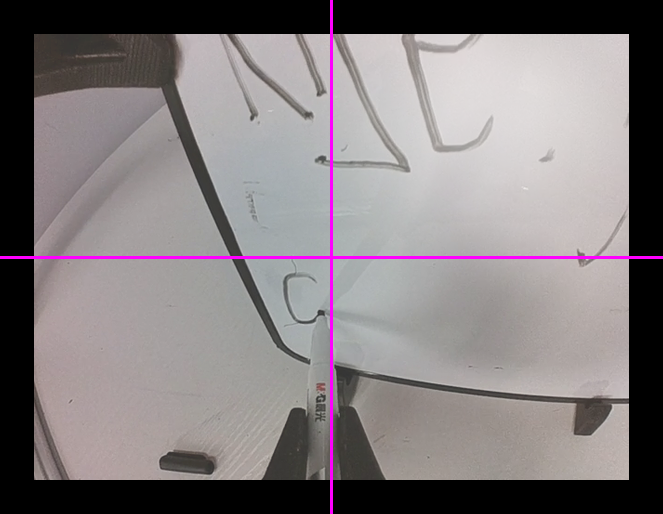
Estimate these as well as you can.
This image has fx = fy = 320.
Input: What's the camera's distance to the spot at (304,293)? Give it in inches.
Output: Approximately 5.3 inches
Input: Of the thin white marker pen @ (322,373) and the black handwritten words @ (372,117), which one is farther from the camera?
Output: The thin white marker pen
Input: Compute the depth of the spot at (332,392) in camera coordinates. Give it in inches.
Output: Approximately 3.8 inches
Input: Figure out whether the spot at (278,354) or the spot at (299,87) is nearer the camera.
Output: The spot at (299,87)
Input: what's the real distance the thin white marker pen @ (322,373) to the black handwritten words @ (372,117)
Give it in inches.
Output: Approximately 3.2 inches
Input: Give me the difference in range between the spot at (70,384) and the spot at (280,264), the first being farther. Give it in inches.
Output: Approximately 4.4 inches
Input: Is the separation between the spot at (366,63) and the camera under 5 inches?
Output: Yes
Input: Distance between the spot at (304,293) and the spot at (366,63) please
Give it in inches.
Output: Approximately 3.7 inches
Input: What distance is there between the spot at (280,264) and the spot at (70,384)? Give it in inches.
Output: Approximately 11.6 inches
